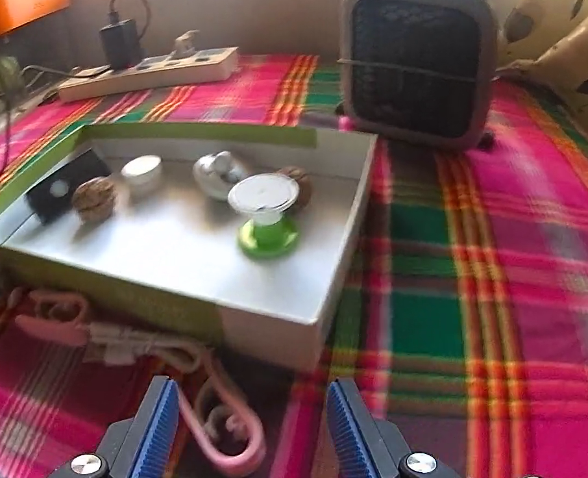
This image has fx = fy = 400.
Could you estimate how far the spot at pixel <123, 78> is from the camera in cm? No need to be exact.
Roughly 46 centimeters.
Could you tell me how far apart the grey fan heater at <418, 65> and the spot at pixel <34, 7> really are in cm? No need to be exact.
Roughly 60 centimeters.
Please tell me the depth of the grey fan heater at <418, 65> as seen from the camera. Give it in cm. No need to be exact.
Roughly 26 centimeters.
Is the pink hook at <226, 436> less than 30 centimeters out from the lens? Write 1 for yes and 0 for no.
1
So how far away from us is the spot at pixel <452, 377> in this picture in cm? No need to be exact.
Roughly 15 centimeters.
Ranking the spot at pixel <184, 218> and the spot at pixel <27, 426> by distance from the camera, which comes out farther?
The spot at pixel <184, 218>.
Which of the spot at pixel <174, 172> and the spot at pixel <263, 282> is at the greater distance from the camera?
The spot at pixel <174, 172>.
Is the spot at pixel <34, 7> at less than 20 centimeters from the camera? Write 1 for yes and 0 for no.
0
